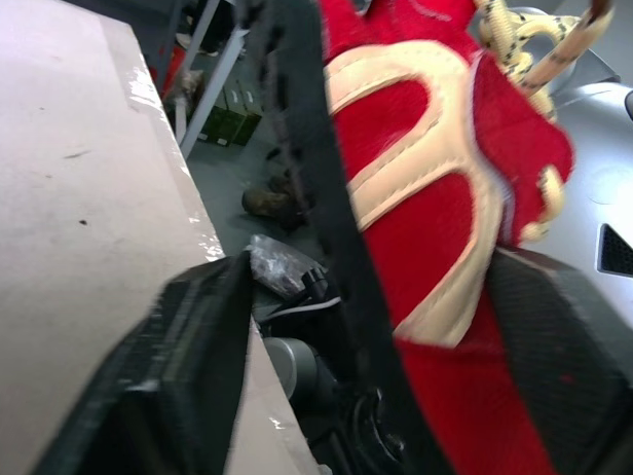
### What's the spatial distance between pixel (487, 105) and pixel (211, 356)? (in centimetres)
Roughly 8.0cm.

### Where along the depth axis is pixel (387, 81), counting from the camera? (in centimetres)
Roughly 9.2cm.

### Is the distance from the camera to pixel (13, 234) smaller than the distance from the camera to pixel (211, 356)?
No.

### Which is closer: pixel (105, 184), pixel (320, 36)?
Pixel (320, 36).

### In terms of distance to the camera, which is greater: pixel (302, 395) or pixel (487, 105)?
Pixel (302, 395).

